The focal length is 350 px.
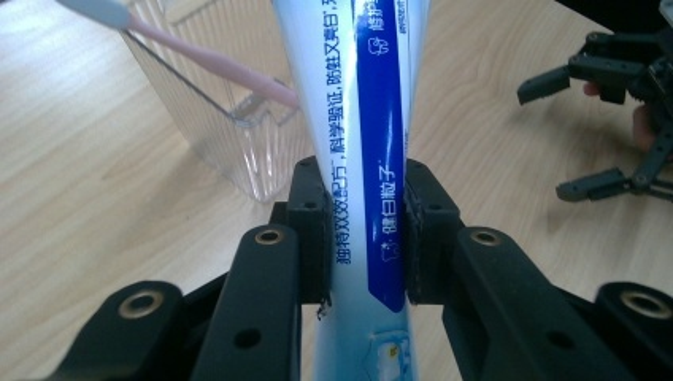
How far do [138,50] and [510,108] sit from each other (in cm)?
30.8

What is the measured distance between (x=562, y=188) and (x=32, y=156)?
39.0 cm

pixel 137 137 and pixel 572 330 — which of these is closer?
pixel 572 330

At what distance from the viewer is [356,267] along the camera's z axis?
0.09m

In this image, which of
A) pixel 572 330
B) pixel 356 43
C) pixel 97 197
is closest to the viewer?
pixel 572 330

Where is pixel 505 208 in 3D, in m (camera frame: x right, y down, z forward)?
(0.137, 0.015, 0.279)

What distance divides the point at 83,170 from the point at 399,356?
0.27m

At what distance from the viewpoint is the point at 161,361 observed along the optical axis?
0.175 ft

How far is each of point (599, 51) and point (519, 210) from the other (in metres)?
0.15

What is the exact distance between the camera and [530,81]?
29.8cm

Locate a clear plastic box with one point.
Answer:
(221, 135)

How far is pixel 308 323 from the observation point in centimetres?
22.5

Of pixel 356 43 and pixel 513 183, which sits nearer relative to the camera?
pixel 356 43

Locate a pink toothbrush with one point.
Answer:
(226, 67)

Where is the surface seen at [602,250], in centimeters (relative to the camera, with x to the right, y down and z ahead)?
(21.3, 4.7, 27.3)

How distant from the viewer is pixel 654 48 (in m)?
0.25

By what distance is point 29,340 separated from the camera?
0.20m

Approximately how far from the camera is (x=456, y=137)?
1.000 feet

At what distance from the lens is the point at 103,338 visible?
5.3cm
